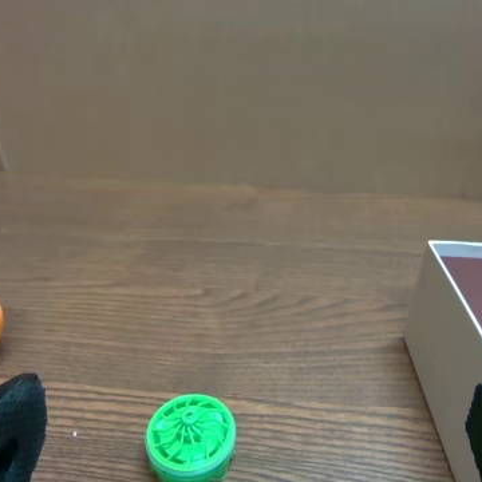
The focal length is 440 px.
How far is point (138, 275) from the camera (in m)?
0.418
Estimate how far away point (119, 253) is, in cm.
45.0
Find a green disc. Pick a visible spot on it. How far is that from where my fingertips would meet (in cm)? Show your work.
Where the fingertips would meet: at (257, 396), depth ≈ 9.5 cm
Green disc: at (192, 434), depth ≈ 24.2 cm
Forward = object depth - fingertip depth = 24.2 - 9.5 = 14.7 cm
Right of the fingertips ≈ -3.8 cm
Down from the fingertips ≈ 7.4 cm
Straight-line distance = √(forward² + right² + down²) = √(14.7² + (-3.8)² + 7.4²) = 16.9 cm
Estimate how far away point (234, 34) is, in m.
0.513
